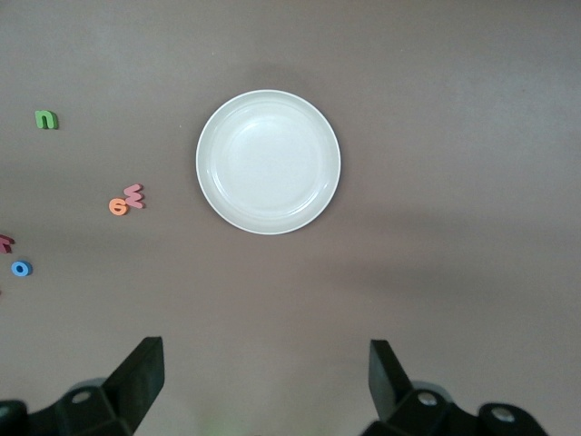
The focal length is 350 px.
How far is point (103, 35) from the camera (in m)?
0.46
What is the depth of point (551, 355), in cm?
58.4
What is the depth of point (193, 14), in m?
0.46
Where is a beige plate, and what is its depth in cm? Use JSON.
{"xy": [269, 163], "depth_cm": 50.3}
